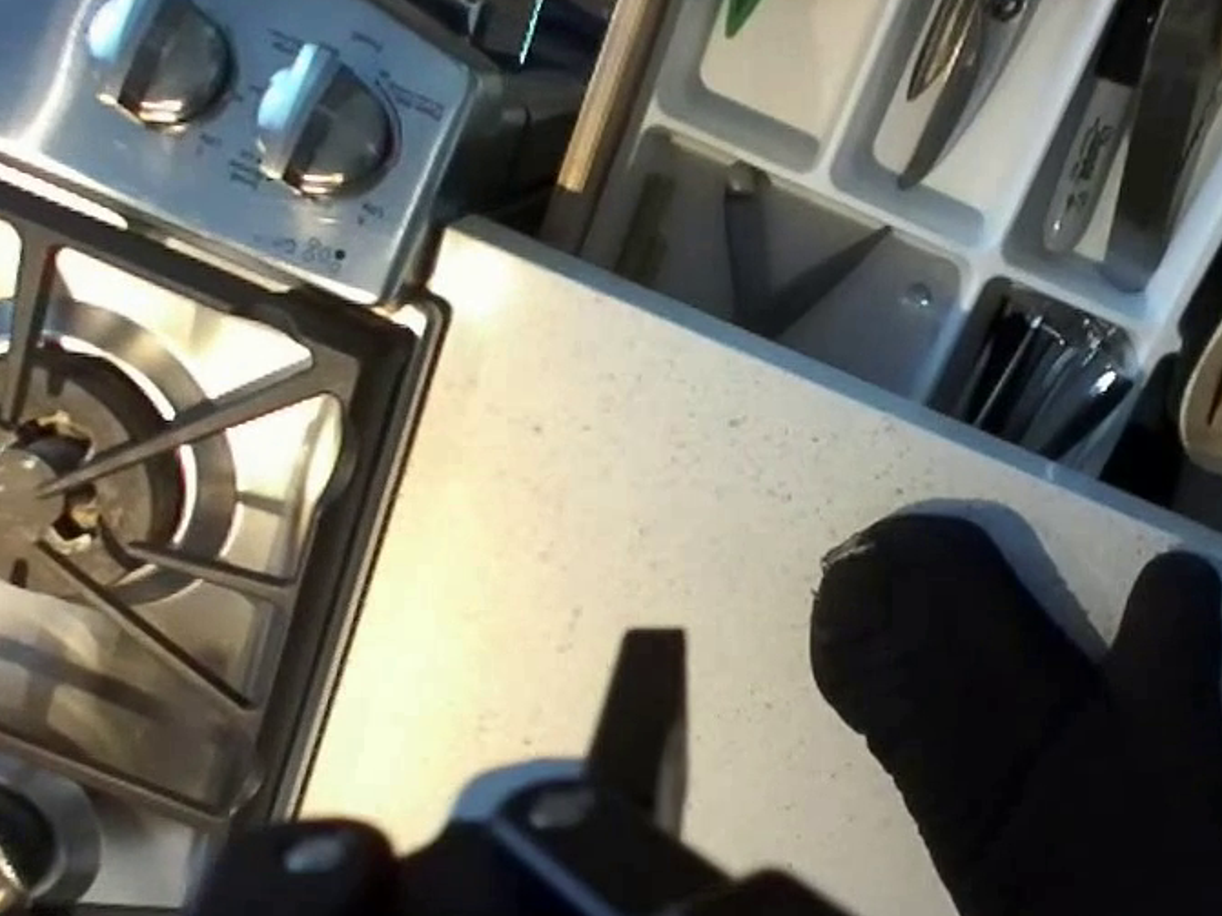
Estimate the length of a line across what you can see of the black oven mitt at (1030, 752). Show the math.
Actual span: about 14.5 cm
Edge pixels: (894, 780), (1221, 715)
Apparent span = sqrt((1221 - 894)^2 + (780 - 715)^2) = 333 px
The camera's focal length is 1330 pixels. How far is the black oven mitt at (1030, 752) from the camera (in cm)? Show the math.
Distance = focal length * actual span / apparent span = 1330 * 14.5 / 333 = 57.9 cm
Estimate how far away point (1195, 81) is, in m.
0.642
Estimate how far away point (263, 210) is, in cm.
53.7
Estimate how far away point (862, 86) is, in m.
0.649
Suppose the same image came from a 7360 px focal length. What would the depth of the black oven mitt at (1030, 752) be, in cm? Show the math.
Distance = focal length * actual span / apparent span = 7360 * 14.5 / 333 = 320.5 cm
